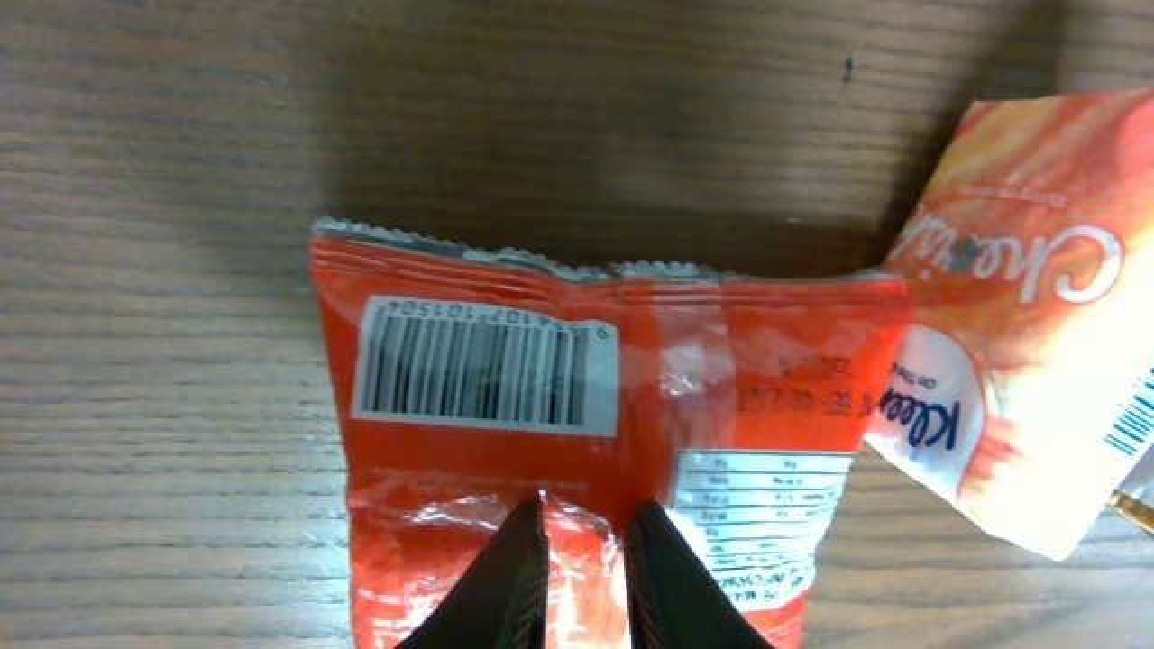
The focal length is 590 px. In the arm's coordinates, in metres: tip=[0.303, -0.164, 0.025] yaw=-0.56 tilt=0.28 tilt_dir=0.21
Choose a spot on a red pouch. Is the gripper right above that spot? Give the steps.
Red pouch: pixel (540, 415)
Where the gripper would land: (575, 531)
Offset right in the image ≈ -0.005 m
Offset up in the image ≈ 0.019 m
Image right, in the arm's axes = (cos(yaw), sin(yaw)) = (cos(-0.56), sin(-0.56)) = (0.847, -0.531)
Image up, in the arm's axes = (-sin(yaw), cos(yaw)) = (0.531, 0.847)
Move = offset right × image right + offset up × image up = -0.005 × (0.847, -0.531) + 0.019 × (0.531, 0.847) = (0.006, 0.019) m
New position = tip + move = (0.303, -0.164) + (0.006, 0.019) = (0.309, -0.145) m
Length of the move = √(0.006² + 0.019²) = 0.01992 m
Lined up (within 0.02 m)? 0.01992 < 0.02, so yes
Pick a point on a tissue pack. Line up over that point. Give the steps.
Tissue pack: pixel (1028, 343)
Where the gripper would land: (575, 531)
Offset right in the image ≈ 0.073 m
Offset up in the image ≈ 0.030 m
Image right, in the arm's axes = (cos(yaw), sin(yaw)) = (cos(-0.56), sin(-0.56)) = (0.847, -0.531)
Image up, in the arm's axes = (-sin(yaw), cos(yaw)) = (0.531, 0.847)
Move = offset right × image right + offset up × image up = 0.073 × (0.847, -0.531) + 0.030 × (0.531, 0.847) = (0.078, -0.013) m
New position = tip + move = (0.303, -0.164) + (0.078, -0.013) = (0.381, -0.177) m
Length of the move = √(0.078² + (-0.013)²) = 0.079 m
Lined up to begin with (within 0.02 m)? 0.079 ≥ 0.02, so no
